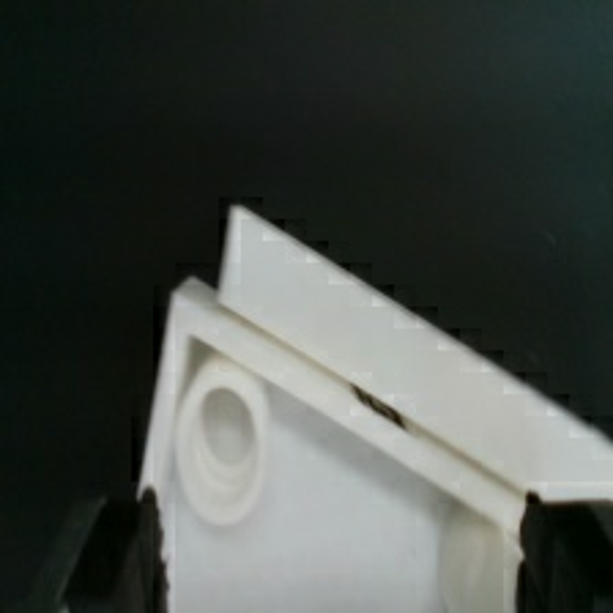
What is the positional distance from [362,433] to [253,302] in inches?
1.94

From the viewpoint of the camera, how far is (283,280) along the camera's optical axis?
15.5 cm

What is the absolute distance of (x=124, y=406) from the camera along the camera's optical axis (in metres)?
0.183

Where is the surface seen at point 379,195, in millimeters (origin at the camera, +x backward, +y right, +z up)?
(-185, 29, 26)

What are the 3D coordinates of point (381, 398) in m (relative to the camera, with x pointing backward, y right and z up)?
(-0.161, 0.026, -0.020)

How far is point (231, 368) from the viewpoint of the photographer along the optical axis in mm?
156

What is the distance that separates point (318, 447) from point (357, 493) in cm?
2.1

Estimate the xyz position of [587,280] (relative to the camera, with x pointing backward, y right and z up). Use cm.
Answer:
(-19.5, 12.4, 0.5)

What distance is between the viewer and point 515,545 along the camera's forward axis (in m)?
0.172

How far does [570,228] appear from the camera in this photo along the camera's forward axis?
193mm

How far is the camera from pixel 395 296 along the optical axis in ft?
0.619

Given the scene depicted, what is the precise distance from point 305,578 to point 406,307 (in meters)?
0.081

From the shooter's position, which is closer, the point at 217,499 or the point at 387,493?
the point at 217,499

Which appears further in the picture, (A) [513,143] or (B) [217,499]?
(A) [513,143]

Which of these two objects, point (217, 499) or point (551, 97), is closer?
point (217, 499)

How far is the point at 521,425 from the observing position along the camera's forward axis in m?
0.166

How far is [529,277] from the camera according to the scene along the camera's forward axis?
19.3 centimetres

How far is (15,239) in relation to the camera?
17.5 cm

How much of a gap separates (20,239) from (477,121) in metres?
0.191

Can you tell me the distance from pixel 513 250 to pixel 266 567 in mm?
134

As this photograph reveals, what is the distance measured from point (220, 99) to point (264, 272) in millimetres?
51
